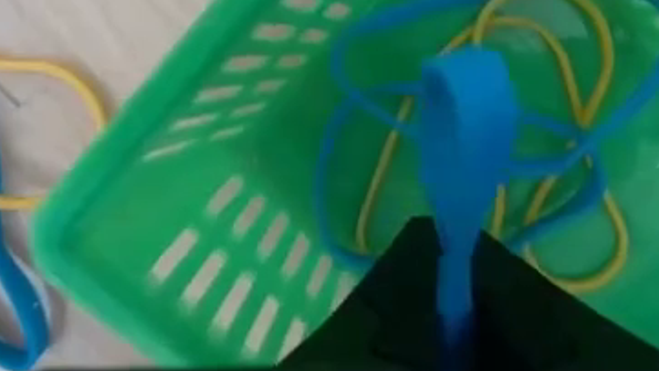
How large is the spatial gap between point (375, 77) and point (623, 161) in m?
0.06

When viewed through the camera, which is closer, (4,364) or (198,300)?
(198,300)

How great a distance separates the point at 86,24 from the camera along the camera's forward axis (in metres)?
0.14

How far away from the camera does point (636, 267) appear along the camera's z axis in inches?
5.53

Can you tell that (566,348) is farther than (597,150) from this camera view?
No

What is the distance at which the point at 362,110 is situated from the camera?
0.14 meters

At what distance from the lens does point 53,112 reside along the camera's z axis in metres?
0.14

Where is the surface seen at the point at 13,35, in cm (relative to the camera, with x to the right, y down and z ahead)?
(-7.1, -3.4, 13.9)

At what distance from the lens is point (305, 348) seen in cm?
6.3

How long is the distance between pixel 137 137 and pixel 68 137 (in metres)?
0.07

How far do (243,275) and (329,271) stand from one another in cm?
2.8

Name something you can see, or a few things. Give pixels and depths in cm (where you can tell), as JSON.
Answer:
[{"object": "green basket", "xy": [575, 92], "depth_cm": 12.7}, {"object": "blue rubber band", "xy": [460, 156]}]

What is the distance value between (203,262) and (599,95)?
90 mm

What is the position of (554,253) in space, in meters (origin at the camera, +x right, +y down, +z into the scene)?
(0.055, 0.017, 0.142)

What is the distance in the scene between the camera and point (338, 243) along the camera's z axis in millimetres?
145

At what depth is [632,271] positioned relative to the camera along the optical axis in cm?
14.1

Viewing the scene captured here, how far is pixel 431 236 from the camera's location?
0.09m
